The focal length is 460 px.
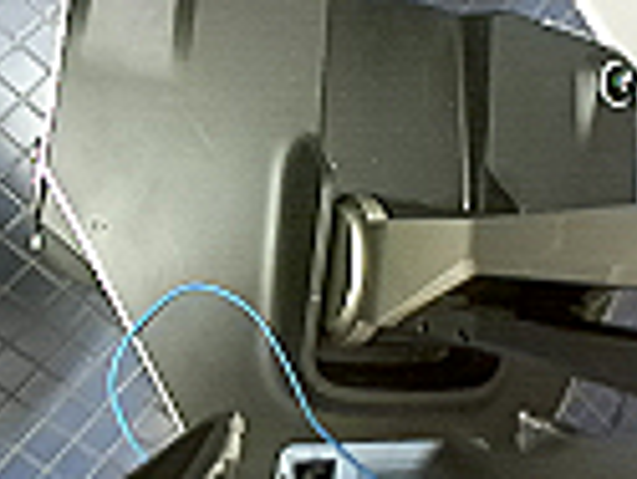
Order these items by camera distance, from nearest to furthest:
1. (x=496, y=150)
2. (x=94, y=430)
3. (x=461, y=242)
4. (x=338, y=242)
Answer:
(x=461, y=242) < (x=338, y=242) < (x=496, y=150) < (x=94, y=430)

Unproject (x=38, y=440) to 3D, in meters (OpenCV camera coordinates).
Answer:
(-0.391, 0.281, 0.610)

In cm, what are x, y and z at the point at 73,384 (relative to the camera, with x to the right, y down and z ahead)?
(-34.6, 20.6, 62.5)

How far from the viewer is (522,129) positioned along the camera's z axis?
508mm

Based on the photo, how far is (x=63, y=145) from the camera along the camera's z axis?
0.354m

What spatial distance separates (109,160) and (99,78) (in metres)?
0.068

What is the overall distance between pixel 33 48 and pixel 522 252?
26.33 inches

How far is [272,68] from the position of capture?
42.3 cm

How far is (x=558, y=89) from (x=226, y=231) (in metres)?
0.413

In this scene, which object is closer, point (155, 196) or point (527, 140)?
point (155, 196)

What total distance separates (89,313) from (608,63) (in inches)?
29.14

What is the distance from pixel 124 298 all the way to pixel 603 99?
0.566 metres

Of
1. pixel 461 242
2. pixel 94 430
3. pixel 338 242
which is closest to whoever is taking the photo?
pixel 461 242

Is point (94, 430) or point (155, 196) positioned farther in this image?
point (94, 430)

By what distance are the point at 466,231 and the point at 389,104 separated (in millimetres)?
275

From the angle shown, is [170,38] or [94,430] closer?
[170,38]

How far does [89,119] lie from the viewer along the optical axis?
0.363 metres

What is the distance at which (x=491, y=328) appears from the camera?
0.853 ft

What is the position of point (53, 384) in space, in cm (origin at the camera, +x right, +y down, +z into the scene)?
(-37.1, 20.3, 61.6)

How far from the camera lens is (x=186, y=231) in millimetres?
377

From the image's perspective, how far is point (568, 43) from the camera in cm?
54.5

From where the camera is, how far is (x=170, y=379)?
36.1 cm

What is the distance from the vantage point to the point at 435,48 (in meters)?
0.537
